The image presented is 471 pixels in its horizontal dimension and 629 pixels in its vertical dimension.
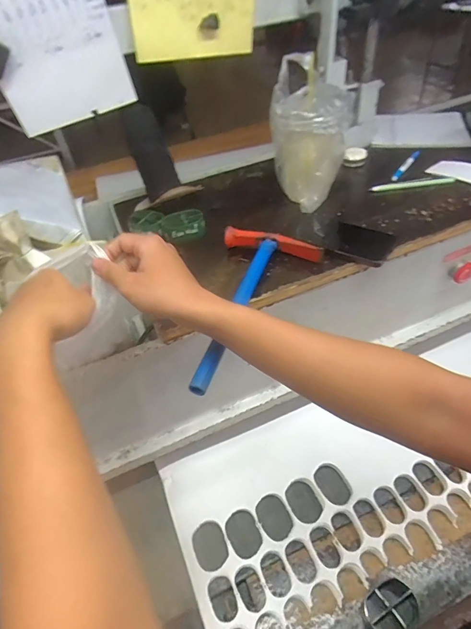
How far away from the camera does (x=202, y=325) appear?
0.365 m

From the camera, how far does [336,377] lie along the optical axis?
356 mm

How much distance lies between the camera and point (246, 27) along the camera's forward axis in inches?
26.19

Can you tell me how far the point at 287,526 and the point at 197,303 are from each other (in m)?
0.423

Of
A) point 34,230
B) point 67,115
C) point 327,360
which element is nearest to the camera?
point 327,360

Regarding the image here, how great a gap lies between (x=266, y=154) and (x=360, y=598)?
2.689 feet

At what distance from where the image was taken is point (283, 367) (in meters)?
0.369

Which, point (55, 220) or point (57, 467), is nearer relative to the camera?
point (57, 467)

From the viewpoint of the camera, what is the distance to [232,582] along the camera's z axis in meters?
0.541

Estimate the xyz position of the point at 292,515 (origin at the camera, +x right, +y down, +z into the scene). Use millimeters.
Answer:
(89, 316, 595)

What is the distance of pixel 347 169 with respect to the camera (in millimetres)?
749

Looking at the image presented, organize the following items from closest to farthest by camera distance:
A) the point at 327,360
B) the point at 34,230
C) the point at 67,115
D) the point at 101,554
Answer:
1. the point at 101,554
2. the point at 327,360
3. the point at 67,115
4. the point at 34,230

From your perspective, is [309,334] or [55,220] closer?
[309,334]

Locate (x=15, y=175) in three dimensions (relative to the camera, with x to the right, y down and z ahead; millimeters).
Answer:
(-401, -253, 691)

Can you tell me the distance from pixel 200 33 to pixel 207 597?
878 millimetres

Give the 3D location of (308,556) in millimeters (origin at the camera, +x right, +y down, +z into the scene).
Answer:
(110, 362, 568)

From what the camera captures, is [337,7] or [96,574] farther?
[337,7]

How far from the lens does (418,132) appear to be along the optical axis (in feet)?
2.932

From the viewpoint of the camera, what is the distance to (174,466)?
66.0cm

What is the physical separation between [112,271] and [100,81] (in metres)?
0.429

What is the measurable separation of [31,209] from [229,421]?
54.9 centimetres

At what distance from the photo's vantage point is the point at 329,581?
1.745ft

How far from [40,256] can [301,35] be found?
0.641 m
